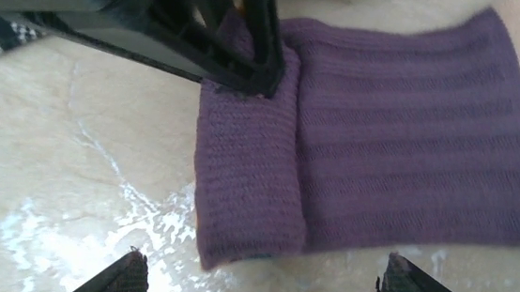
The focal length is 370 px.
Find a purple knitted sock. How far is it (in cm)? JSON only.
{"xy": [390, 138], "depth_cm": 14.3}
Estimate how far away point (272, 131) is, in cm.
12.5
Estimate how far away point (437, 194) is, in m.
0.137
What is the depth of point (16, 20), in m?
0.088
